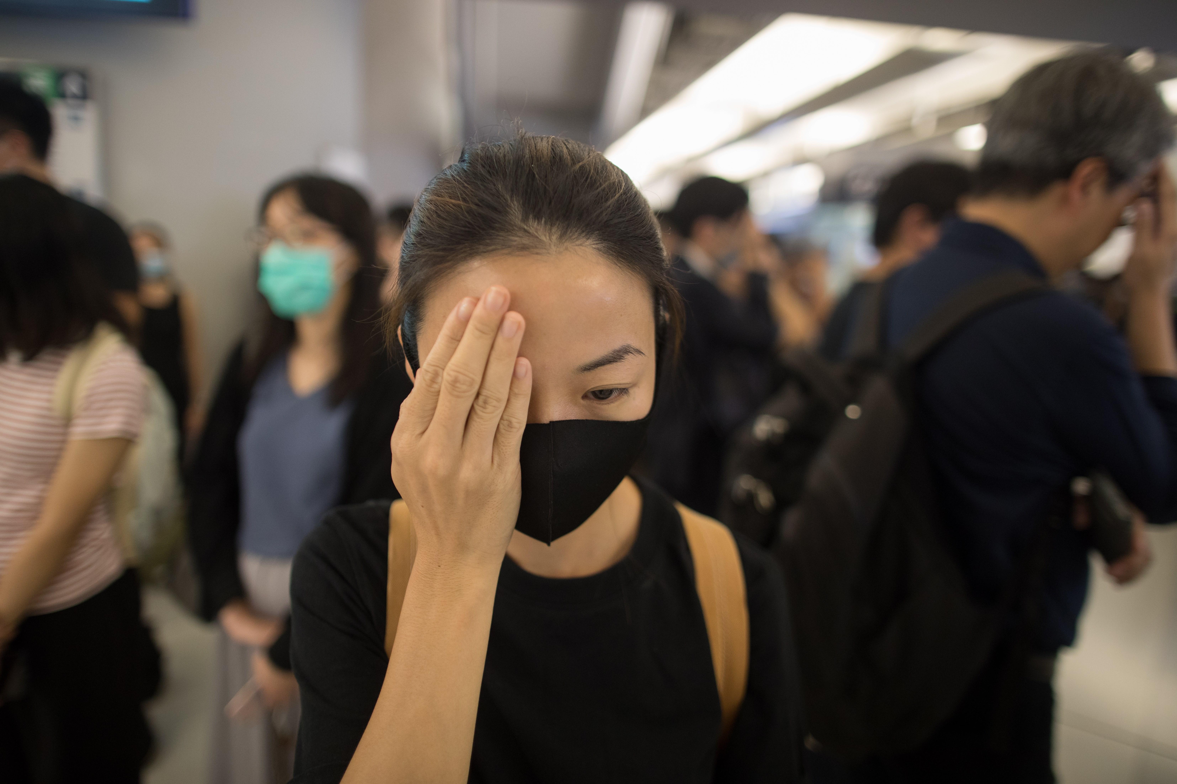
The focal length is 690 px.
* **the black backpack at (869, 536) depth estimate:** 0.769 metres
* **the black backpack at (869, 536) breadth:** 0.346 metres
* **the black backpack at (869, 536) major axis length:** 0.507 metres
